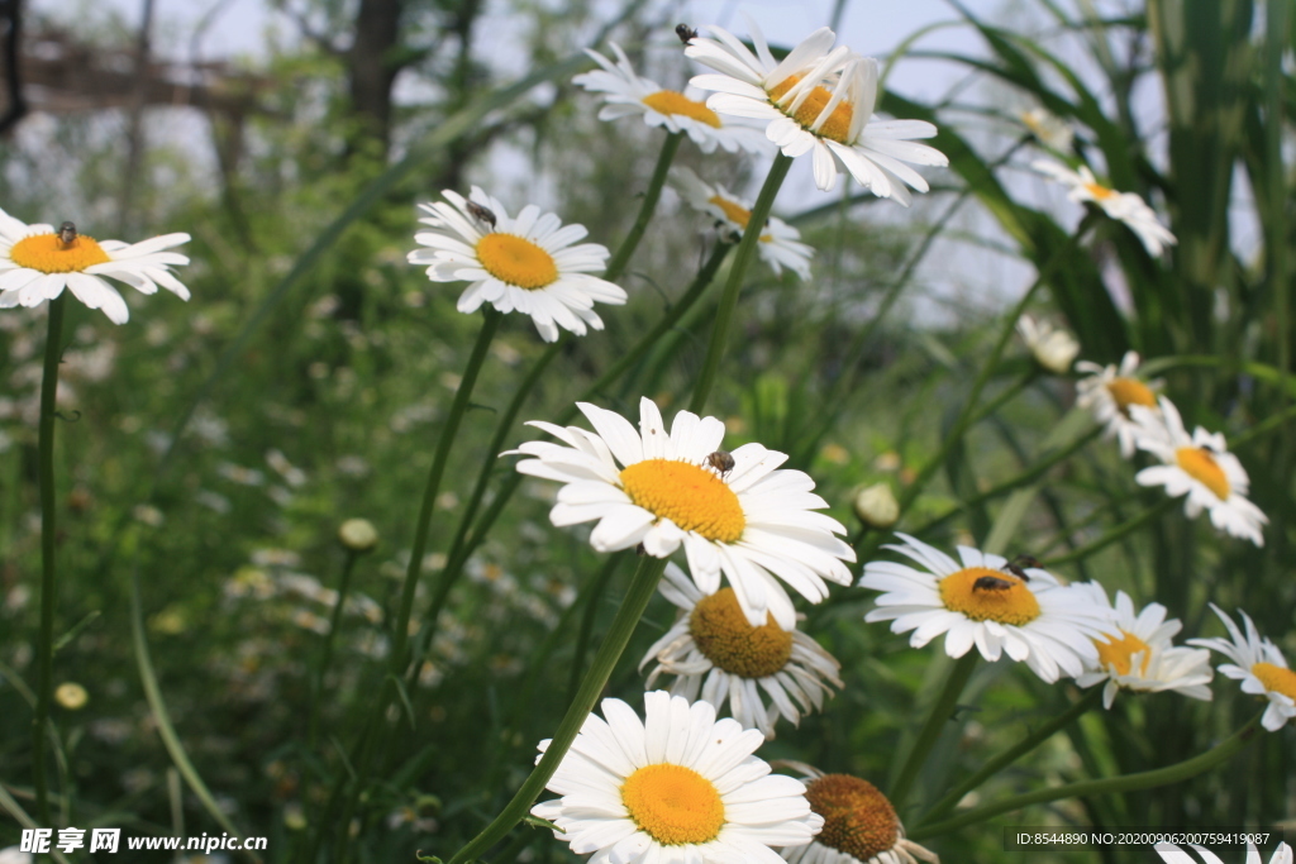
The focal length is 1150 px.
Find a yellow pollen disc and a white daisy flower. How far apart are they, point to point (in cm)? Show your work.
Yellow pollen disc: at (686, 497), depth ≈ 18.8 cm
White daisy flower: at (696, 504), depth ≈ 18.8 cm
Difference in the image plane ≈ 0.2 cm
Depth difference = 18.8 − 18.8 = 0.0 cm
Total distance = √(difference in the image plane² + depth difference²) = √(0.2² + 0.0²) = 0.2 cm
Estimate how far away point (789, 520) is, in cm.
19.8
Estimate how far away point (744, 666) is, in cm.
25.2
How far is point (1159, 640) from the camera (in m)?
0.270
